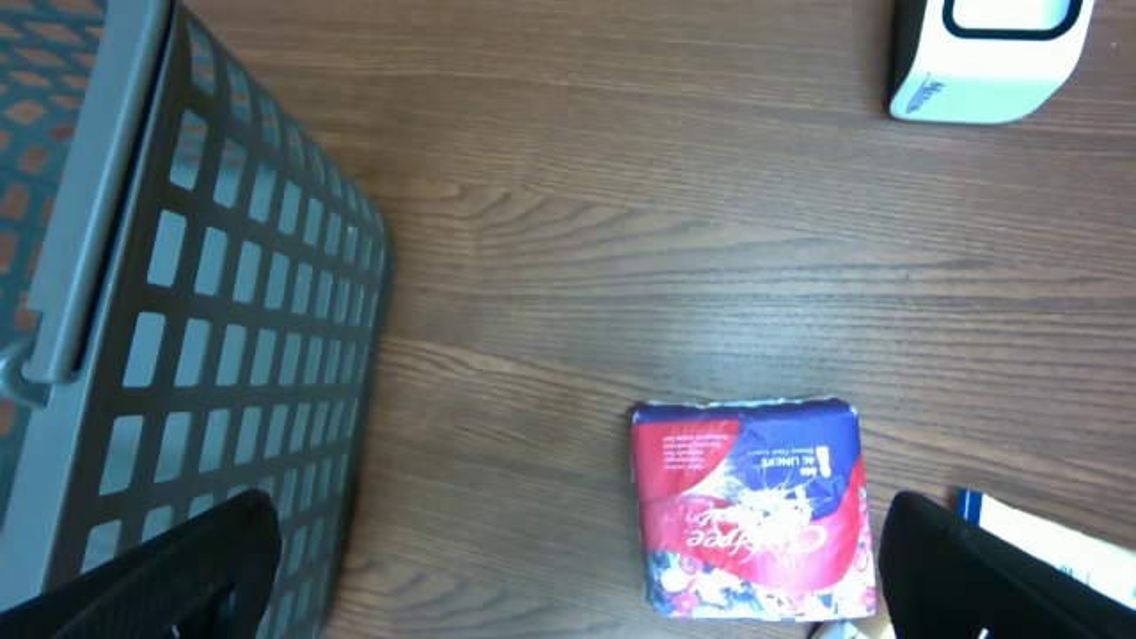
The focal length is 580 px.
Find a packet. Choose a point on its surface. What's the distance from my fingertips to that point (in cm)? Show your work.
Where the fingertips would meet: at (564, 524), depth ~ 9.5 cm
Packet: at (755, 529), depth ~ 33.1 cm
Ahead = object depth - fingertip depth = 33.1 - 9.5 = 23.6 cm
Right of the fingertips ~ 10.8 cm
Down from the fingertips ~ 8.7 cm
Straight-line distance = sqrt(ahead**2 + right**2 + down**2) = sqrt(23.6**2 + 10.8**2 + 8.7**2) = 27.4 cm
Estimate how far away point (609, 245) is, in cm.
42.3
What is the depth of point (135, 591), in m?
0.066
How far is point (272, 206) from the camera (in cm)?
26.1
